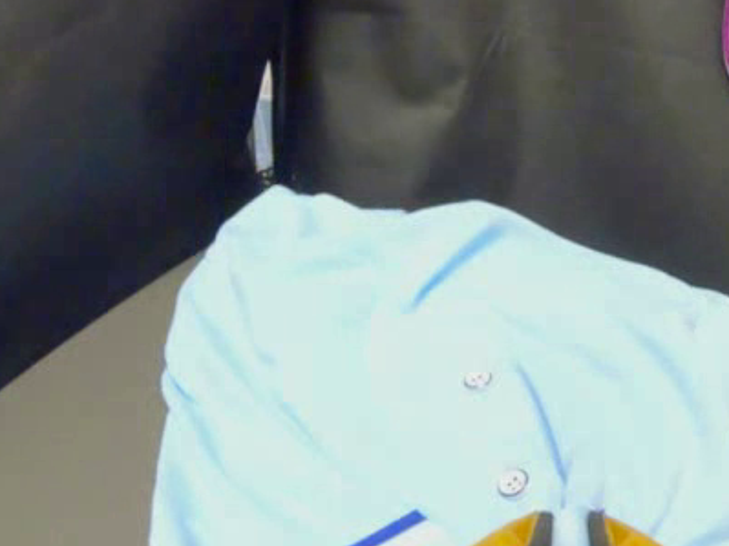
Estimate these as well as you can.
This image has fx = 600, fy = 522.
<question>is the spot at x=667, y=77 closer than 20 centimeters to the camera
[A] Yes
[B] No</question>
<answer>B</answer>
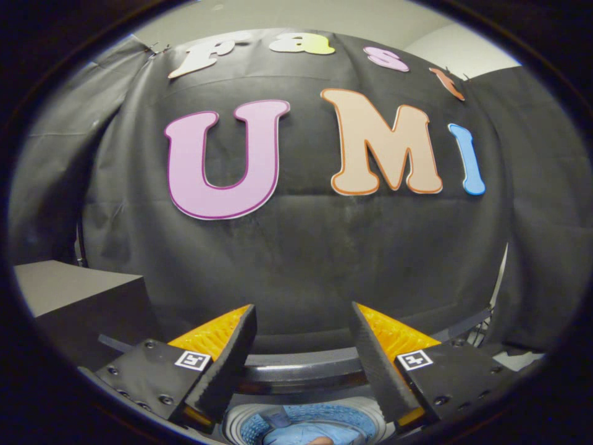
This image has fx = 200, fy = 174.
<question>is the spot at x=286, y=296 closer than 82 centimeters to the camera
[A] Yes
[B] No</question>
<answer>A</answer>
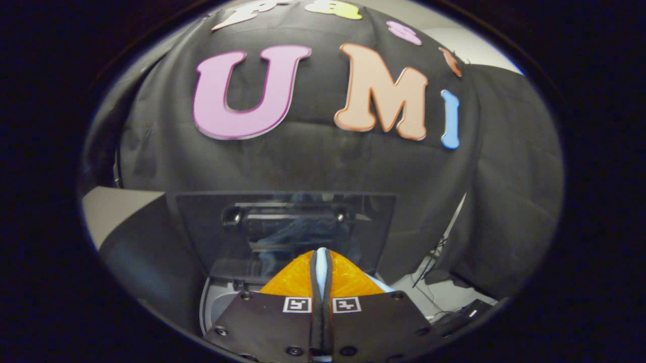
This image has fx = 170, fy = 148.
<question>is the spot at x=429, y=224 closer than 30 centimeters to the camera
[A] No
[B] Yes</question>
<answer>A</answer>
